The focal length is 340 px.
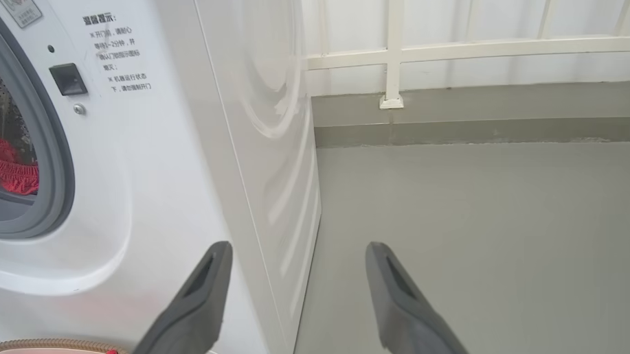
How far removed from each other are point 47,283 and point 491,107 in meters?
1.081

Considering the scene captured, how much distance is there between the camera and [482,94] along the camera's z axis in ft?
3.517

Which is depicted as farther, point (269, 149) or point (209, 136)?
point (269, 149)

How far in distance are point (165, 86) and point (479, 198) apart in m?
0.735

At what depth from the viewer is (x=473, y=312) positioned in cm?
54.2

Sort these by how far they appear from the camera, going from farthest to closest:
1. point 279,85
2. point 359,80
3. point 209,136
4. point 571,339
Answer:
point 359,80 > point 571,339 > point 279,85 > point 209,136

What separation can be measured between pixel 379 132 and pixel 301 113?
1.583 ft

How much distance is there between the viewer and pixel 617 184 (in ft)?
2.507

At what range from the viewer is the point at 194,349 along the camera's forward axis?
7.0cm

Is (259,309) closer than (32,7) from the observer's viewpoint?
No

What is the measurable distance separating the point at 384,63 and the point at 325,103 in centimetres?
22.9

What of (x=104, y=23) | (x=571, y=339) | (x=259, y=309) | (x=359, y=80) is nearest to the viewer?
(x=104, y=23)

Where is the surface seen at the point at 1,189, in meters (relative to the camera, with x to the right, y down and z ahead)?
(-0.405, 0.015, 0.394)

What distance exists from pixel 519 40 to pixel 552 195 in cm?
44.6

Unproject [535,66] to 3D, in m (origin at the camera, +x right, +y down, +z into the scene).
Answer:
(0.659, -0.331, 1.067)

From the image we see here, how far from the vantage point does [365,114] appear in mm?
1030

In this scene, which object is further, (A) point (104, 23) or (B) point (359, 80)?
(B) point (359, 80)

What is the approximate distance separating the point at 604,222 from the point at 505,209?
0.171 m

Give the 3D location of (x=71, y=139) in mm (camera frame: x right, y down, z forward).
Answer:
(-201, -31, 262)

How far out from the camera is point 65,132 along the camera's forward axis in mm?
258

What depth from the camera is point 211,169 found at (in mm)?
245

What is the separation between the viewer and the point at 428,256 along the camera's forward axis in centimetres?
65.0

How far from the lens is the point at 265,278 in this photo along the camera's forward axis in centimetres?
36.8
